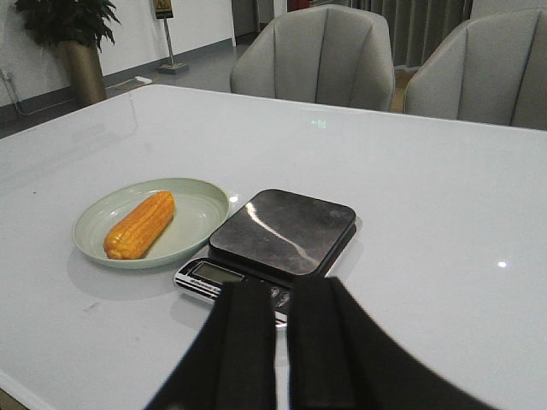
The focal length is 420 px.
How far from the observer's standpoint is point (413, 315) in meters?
0.413

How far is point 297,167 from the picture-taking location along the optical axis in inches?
27.64

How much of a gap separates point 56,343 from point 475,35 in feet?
3.543

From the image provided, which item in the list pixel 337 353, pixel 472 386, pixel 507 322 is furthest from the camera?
pixel 507 322

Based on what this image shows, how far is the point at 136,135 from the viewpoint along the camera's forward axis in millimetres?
872

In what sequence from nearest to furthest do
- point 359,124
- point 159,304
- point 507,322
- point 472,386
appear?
point 472,386, point 507,322, point 159,304, point 359,124

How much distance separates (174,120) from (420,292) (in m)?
0.680

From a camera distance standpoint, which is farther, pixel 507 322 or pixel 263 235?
pixel 263 235

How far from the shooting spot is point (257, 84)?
1.267 m

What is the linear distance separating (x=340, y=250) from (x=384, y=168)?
0.266 meters

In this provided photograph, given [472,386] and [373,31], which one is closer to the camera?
[472,386]

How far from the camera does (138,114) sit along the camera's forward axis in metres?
0.992

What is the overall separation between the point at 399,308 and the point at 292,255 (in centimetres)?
11.8

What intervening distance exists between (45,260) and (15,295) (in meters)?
0.061

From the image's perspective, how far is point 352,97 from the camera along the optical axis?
118.2cm

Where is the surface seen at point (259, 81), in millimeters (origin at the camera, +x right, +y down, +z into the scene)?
(-35, -341, 1267)

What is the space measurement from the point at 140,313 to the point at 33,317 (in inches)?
4.39

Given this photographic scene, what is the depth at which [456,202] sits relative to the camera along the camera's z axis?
58.4 cm

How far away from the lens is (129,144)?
2.731 ft

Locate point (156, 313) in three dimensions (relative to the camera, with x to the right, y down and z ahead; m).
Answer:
(-0.117, 0.122, 0.433)

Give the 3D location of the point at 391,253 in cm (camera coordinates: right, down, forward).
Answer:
(14.1, 6.8, 49.5)

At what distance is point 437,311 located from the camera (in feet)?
1.364

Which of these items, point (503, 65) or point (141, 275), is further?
point (503, 65)
